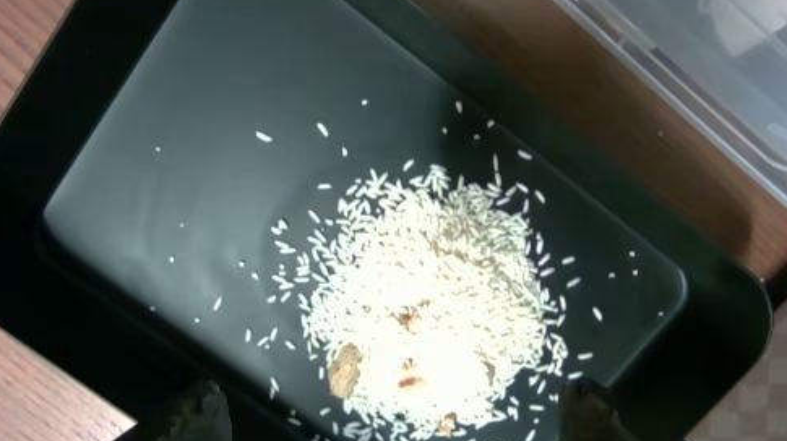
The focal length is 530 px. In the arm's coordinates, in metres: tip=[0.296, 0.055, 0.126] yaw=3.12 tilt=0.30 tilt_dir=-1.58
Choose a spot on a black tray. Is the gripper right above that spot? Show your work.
Black tray: at (275, 49)
Going straight down, the gripper lands at: (387, 254)
Offset right in the picture ≈ -0.047 m
Offset up in the picture ≈ 0.084 m
Picture right, in the arm's axes = (cos(yaw), sin(yaw)) = (cos(3.12), sin(3.12)) = (-1.000, 0.022)
Picture up, in the arm's axes = (-sin(yaw), cos(yaw)) = (-0.022, -1.000)
Move = offset right × picture right + offset up × picture up = -0.047 × (-1.000, 0.022) + 0.084 × (-0.022, -1.000) = (0.045, -0.085) m
New position = tip + move = (0.296, 0.055) + (0.045, -0.085) = (0.341, -0.030) m
Distance to move = √(0.045² + (-0.085)²) = 0.096 m
Lined up (within 0.02 m)? 0.096 ≥ 0.02, so no
